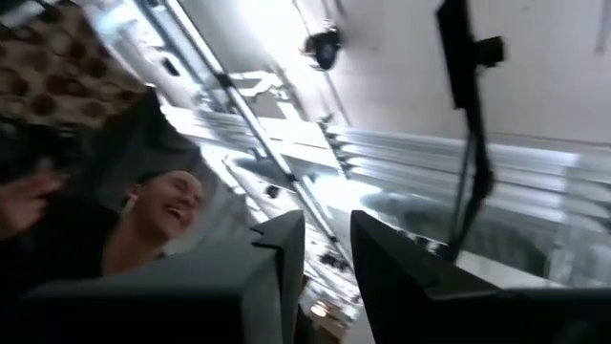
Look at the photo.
Q1. From the camera, how far is the spot at (343, 70)?
A1. 142.2cm

Q2. How far is the spot at (568, 97) from me, looking through this camera?
A2. 102.8cm

Q3. Estimate depth: the spot at (506, 116).
A3. 118.0cm

Q4. What's the depth of the spot at (339, 79) in this frame?
A4. 146.7cm

